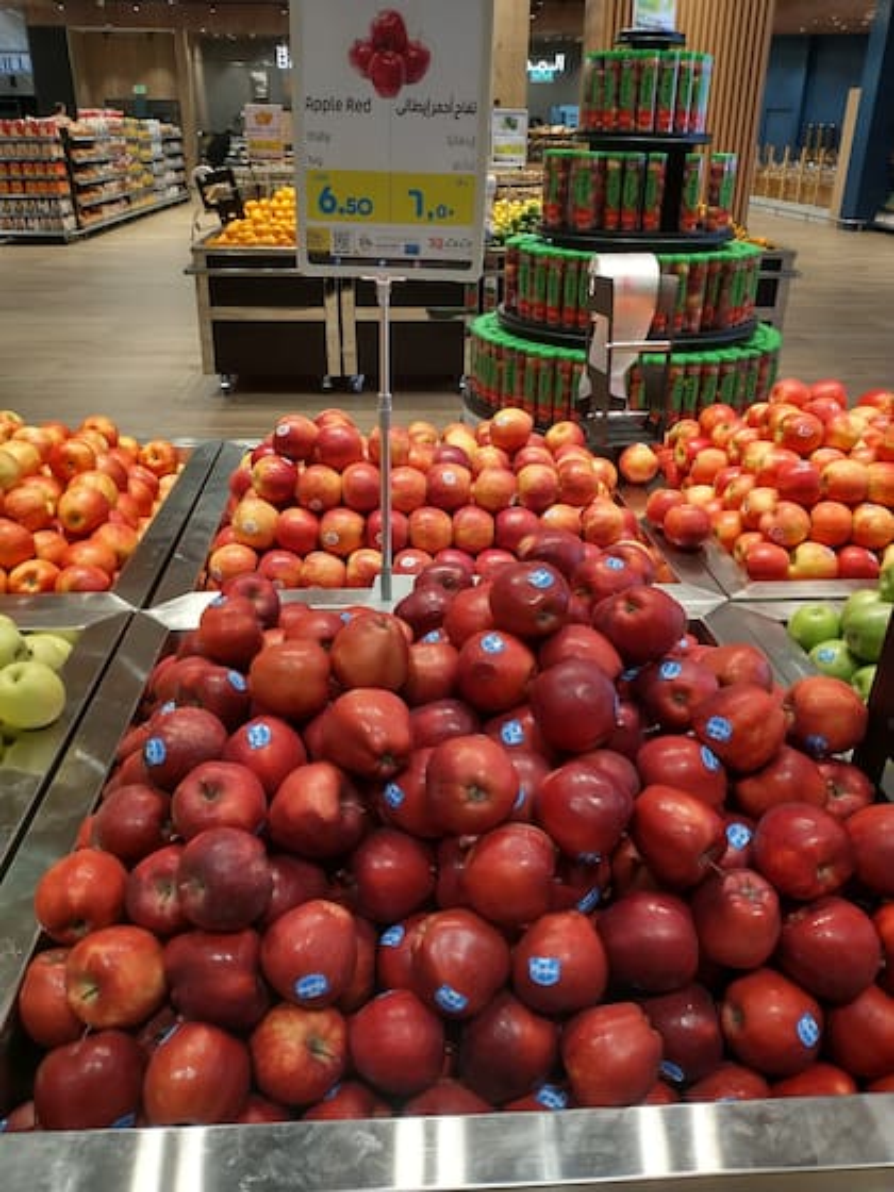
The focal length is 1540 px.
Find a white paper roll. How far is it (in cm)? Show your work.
Pixel: (624, 313)
Endpoints: (611, 394), (633, 254)
Size in pixels = sqrt((633 - 611)^2 + (394 - 254)^2) = 142 px
Physical size ≈ 27.0 cm
Distance from the camera = focal length * physical size / size in pixels = 1540 * 27.0 / 142 = 292.8 cm
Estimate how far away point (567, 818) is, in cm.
159.0
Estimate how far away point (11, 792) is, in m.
1.85
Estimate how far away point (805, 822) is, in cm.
161.7
